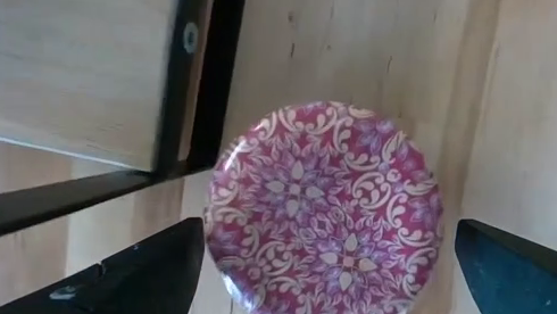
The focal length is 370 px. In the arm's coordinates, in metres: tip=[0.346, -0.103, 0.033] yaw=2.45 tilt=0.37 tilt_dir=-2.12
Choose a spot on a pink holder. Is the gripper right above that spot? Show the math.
Pink holder: at (323, 217)
Where the gripper would land: (332, 243)
Gap right in the image ≈ -0.003 m
Gap up in the image ≈ 0.009 m
Image right, in the arm's axes = (cos(yaw), sin(yaw)) = (cos(2.45), sin(2.45)) = (-0.770, 0.638)
Image up, in the arm's axes = (-sin(yaw), cos(yaw)) = (-0.638, -0.770)
Move = gap right · image right + gap up · image up = -0.003 · (-0.770, 0.638) + 0.009 · (-0.638, -0.770) = (-0.003, -0.009) m
New position = tip + move = (0.346, -0.103) + (-0.003, -0.009) = (0.343, -0.112) m
Distance to move = √((-0.003)² + (-0.009)²) = 0.009 m
Lined up (within 0.02 m)? 0.009 < 0.02, so yes
